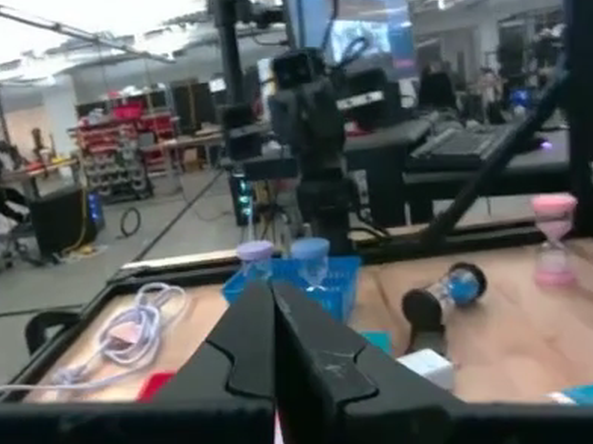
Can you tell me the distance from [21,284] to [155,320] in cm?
355.6

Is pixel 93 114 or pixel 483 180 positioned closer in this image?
pixel 483 180

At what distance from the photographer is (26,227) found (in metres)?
4.441

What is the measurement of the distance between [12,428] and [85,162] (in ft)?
18.157

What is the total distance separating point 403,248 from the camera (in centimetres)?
76.5

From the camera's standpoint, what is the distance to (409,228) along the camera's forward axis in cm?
90.4

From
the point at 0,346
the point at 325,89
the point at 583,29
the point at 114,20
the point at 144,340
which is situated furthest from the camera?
the point at 114,20

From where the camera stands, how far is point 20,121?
188.63 inches

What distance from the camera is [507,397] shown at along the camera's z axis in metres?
0.422

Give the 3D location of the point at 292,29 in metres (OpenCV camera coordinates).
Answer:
(-0.010, -0.389, 0.989)

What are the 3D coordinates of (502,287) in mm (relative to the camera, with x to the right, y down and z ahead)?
(245, 79, 629)

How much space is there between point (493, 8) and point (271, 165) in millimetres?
4507

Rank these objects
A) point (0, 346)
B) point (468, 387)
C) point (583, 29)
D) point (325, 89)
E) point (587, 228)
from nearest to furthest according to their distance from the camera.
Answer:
point (468, 387), point (325, 89), point (583, 29), point (587, 228), point (0, 346)

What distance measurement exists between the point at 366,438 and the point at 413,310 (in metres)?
0.504

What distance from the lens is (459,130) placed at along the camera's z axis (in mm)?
1359

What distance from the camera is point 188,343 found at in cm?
57.9

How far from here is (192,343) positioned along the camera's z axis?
1.897 ft

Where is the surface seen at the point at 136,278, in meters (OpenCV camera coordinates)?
(-0.265, 0.094, 0.786)

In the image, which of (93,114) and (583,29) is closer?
(583,29)

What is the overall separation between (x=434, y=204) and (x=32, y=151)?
4.926 metres

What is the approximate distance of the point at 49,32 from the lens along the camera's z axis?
4.701 metres

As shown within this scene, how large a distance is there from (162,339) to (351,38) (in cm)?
90.2
